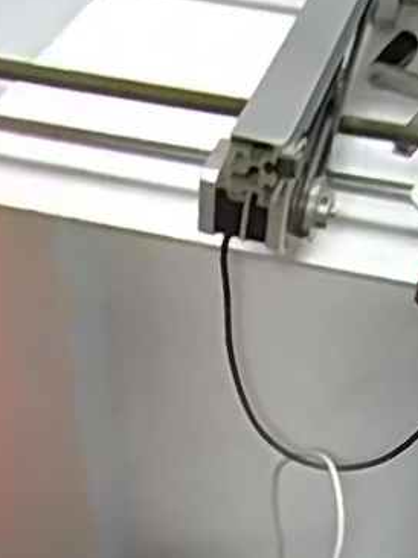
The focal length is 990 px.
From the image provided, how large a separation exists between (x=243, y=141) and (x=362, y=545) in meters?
0.495

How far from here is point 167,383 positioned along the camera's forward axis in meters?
0.761

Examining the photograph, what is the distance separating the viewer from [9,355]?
100.5 cm

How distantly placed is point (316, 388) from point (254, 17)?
0.385 meters

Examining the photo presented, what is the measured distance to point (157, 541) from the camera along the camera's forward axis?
2.977 ft

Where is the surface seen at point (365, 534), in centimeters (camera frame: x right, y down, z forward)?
(13.6, 22.2, 83.9)

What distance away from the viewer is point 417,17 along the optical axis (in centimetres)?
100.2

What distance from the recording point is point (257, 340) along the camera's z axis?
2.269 feet

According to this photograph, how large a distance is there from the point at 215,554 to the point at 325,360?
0.293 m

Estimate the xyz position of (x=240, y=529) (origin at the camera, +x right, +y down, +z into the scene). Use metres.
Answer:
(0.027, 0.220, 0.849)

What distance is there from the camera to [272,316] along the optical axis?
0.673 m

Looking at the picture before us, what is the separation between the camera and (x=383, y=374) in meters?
0.664

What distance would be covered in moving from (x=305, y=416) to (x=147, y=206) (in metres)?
0.190

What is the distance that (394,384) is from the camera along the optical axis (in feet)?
2.178

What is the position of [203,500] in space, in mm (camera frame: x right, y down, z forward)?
(-5, 192, 839)

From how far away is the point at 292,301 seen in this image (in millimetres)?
657
